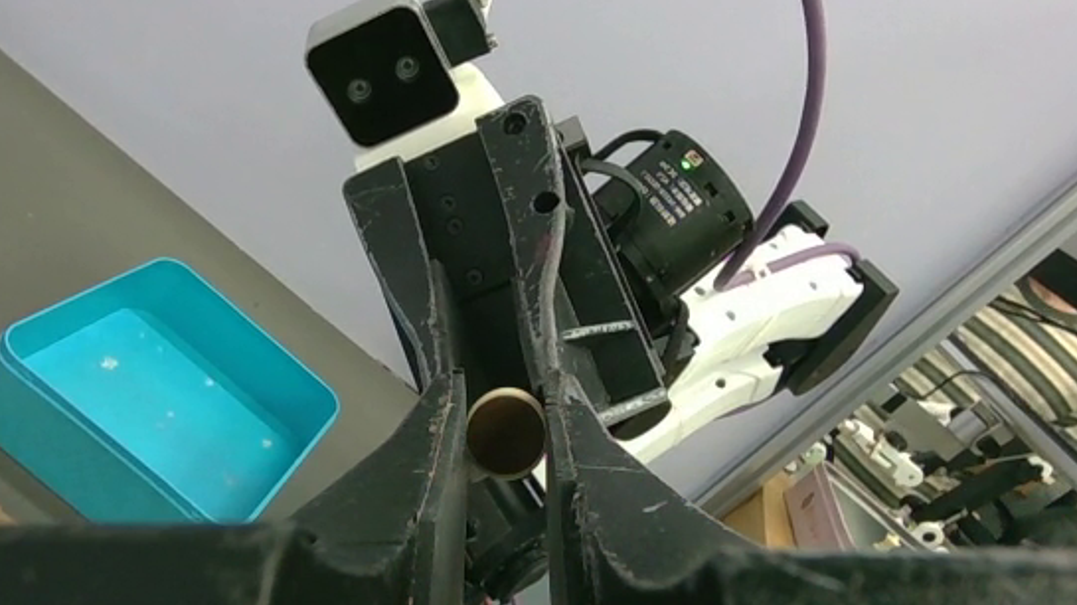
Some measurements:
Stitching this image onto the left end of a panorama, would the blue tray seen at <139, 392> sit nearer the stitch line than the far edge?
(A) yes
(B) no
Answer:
B
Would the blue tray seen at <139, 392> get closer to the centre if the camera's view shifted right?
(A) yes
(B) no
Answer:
B
